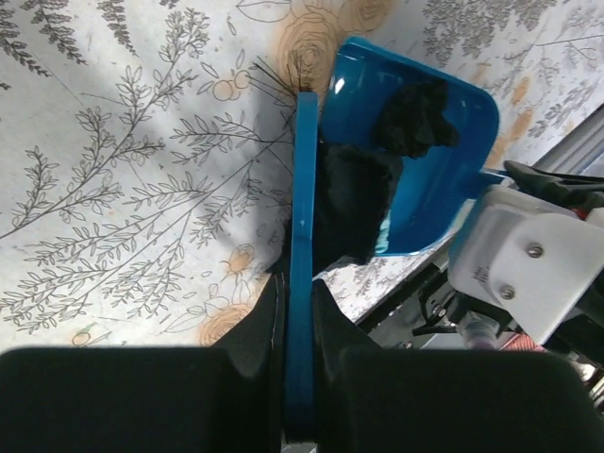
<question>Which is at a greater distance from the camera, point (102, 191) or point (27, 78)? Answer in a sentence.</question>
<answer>Point (102, 191) sits farther back.</answer>
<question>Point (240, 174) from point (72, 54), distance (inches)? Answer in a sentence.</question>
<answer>They're about 3.5 inches apart.</answer>
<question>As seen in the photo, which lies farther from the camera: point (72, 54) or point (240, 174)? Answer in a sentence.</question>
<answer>Point (240, 174) is further away.</answer>
